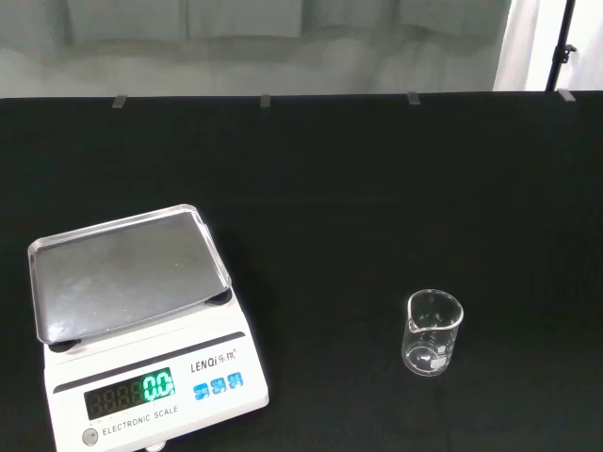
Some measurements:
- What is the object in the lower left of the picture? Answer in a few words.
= An electronic scale
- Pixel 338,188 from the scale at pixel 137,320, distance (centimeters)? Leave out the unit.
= 37.7
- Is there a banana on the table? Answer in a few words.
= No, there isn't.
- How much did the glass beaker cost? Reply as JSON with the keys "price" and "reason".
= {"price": null, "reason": "The photo doesn't show what the beaker cost."}
